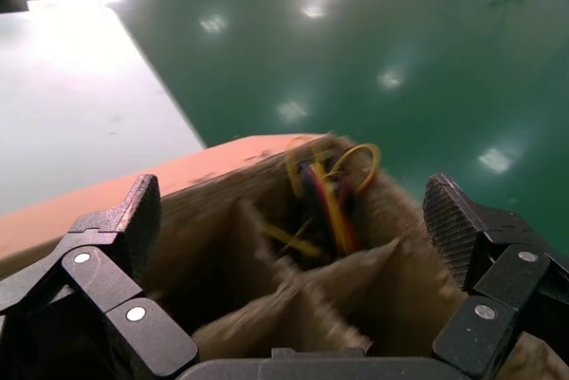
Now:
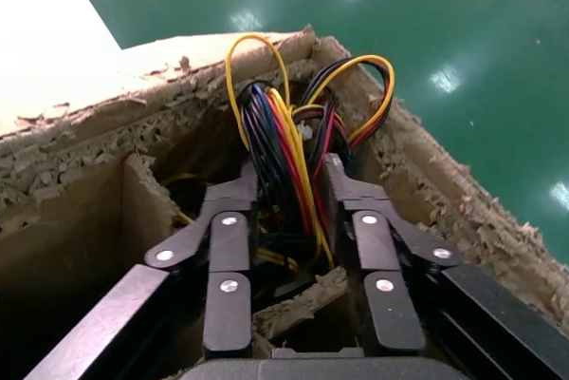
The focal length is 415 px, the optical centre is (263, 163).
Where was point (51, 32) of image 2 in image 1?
[154, 136]
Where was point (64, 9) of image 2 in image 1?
[162, 119]
